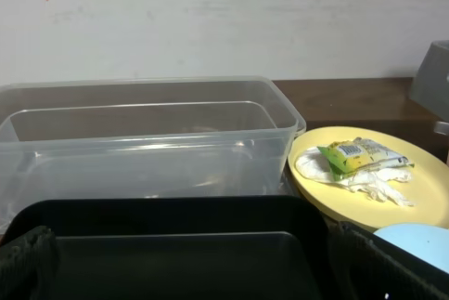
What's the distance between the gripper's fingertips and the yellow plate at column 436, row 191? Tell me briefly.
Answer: About 365 millimetres straight-line.
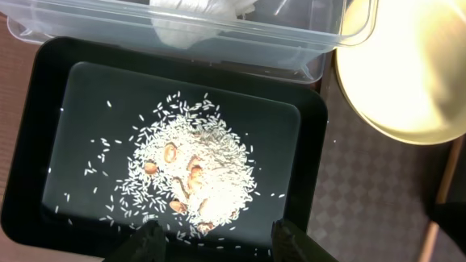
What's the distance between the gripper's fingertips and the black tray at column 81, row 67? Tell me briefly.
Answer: About 245 millimetres straight-line.
